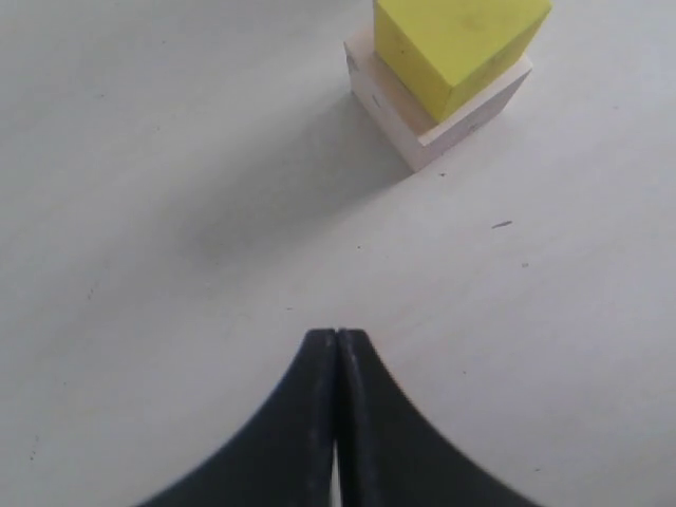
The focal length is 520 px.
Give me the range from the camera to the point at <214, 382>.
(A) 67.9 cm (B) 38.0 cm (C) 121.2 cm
B
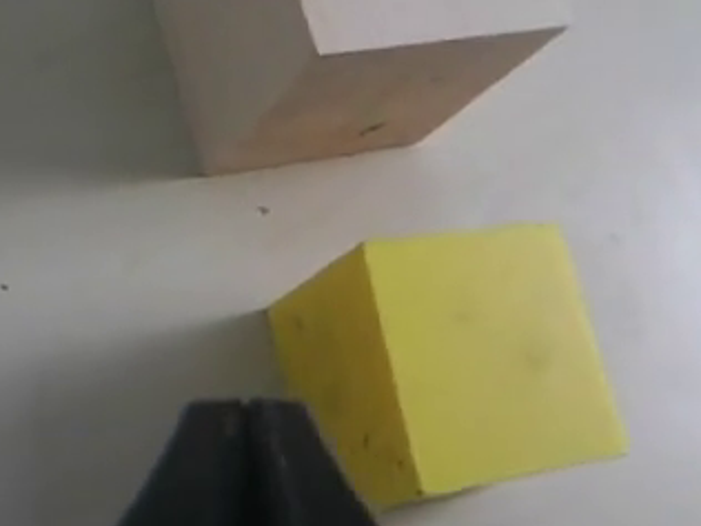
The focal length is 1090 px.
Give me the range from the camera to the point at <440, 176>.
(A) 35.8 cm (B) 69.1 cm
A
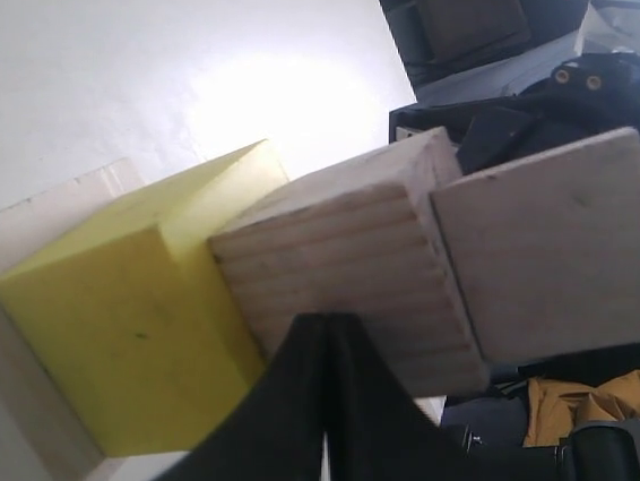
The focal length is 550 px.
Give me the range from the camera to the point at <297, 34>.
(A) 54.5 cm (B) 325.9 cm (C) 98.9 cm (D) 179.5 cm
A
